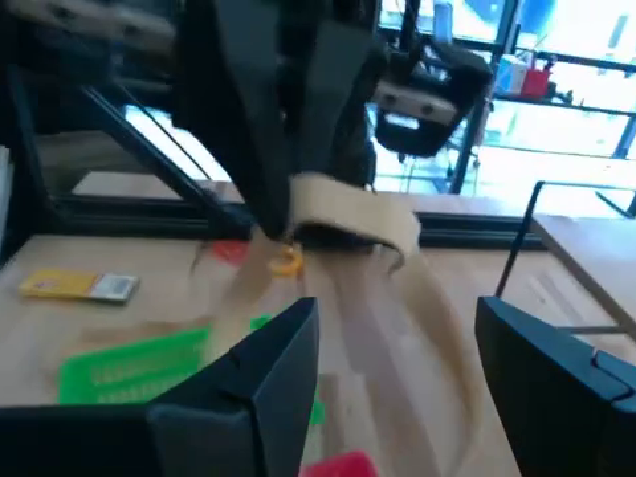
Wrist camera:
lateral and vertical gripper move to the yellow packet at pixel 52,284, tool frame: Left: 32 cm; down: 13 cm.
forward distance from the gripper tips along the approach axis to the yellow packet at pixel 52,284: 28 cm.
